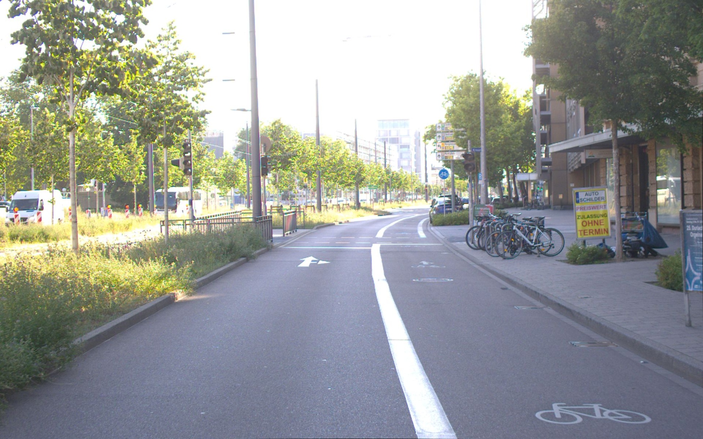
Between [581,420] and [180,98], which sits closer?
[581,420]

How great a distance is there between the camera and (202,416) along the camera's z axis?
353 inches

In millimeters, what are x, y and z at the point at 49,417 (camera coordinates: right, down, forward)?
(-2091, 1409, 8765)

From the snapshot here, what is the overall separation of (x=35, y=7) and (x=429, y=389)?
36.9 feet

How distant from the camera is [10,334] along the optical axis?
10.3m

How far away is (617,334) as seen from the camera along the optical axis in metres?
14.2

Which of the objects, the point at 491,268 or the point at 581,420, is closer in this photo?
the point at 581,420

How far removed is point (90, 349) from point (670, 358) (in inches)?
209

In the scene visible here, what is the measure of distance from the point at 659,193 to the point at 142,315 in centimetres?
3191

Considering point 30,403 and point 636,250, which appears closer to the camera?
point 30,403

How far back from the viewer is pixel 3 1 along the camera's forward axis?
18941 mm

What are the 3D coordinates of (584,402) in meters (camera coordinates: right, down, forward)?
(1.83, 1.45, 9.77)

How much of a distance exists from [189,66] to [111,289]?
14.2 m

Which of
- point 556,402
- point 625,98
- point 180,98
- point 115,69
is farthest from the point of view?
point 180,98

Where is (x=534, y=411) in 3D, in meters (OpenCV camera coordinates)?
(1.37, 1.44, 9.27)

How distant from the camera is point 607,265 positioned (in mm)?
25105

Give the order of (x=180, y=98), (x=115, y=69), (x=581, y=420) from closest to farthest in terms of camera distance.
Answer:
(x=581, y=420) → (x=115, y=69) → (x=180, y=98)

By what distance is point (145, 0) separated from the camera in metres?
19.3

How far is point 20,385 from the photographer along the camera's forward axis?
29.8ft

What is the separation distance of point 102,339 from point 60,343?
7.28ft

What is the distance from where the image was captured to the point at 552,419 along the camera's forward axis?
901 centimetres

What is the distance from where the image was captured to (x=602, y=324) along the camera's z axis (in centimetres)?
1513

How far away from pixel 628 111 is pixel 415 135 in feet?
156
